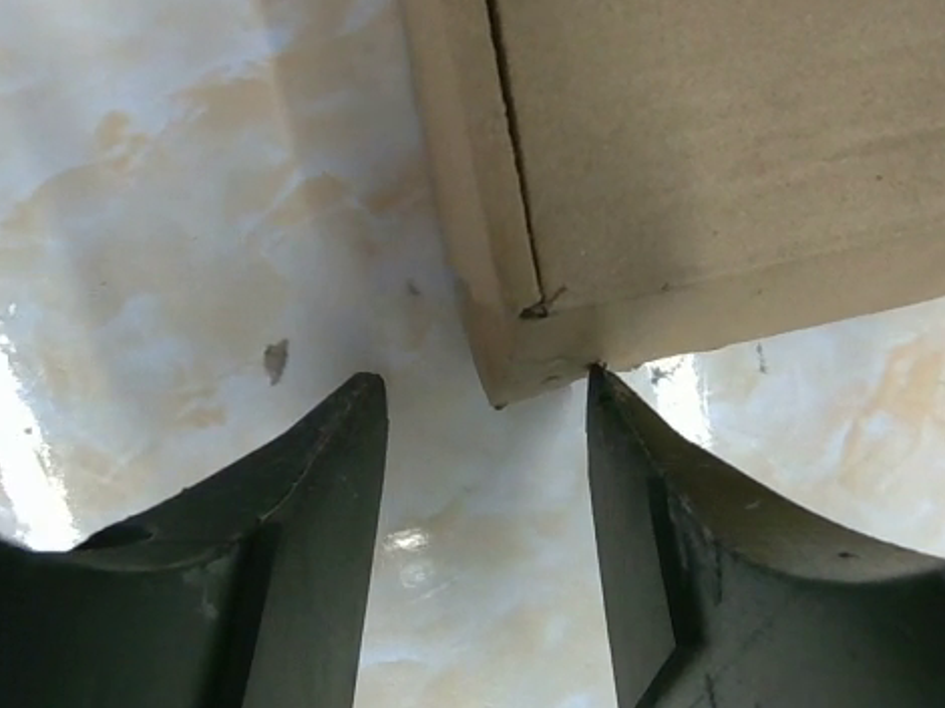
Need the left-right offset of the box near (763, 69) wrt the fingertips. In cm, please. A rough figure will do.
4 centimetres right
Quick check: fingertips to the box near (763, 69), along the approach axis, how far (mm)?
About 8 millimetres
